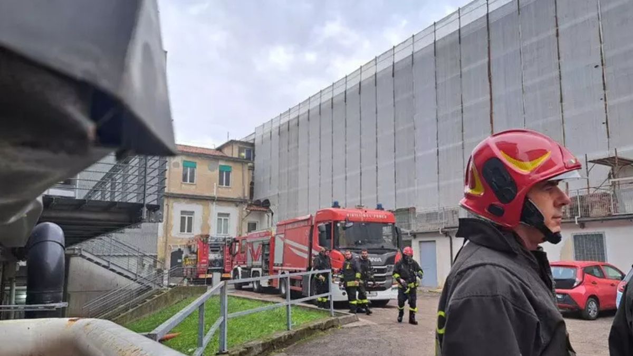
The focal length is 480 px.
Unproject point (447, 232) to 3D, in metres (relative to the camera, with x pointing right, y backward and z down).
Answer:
(6.16, -22.39, 2.56)

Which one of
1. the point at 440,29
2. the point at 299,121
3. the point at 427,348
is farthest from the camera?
the point at 299,121

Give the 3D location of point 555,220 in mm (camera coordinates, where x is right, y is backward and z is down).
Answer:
(1020, -2035, 183)

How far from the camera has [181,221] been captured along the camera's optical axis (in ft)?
123

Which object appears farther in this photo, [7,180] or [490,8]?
[490,8]

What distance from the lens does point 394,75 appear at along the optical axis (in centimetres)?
2922

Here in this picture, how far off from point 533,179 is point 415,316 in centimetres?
1028

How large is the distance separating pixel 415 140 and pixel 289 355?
69.8ft

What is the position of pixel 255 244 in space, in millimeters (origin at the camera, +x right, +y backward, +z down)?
(-2789, -21609, 3016)

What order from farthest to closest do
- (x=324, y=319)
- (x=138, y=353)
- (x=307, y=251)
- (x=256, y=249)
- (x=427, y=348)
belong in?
1. (x=256, y=249)
2. (x=307, y=251)
3. (x=324, y=319)
4. (x=427, y=348)
5. (x=138, y=353)

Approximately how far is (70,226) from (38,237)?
15.3 ft

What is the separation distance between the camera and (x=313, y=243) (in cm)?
1535

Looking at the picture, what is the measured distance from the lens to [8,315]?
11.9 m

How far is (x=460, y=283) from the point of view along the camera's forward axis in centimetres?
177

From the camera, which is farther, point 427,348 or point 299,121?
point 299,121

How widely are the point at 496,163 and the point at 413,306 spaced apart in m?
9.09

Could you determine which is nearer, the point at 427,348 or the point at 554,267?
the point at 427,348

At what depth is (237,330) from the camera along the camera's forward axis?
381 inches

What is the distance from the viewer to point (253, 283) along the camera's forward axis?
2112 cm

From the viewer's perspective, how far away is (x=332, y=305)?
1045 cm

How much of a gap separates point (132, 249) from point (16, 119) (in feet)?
83.4

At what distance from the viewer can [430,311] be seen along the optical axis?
13438 millimetres

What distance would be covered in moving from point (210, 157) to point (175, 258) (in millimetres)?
10679
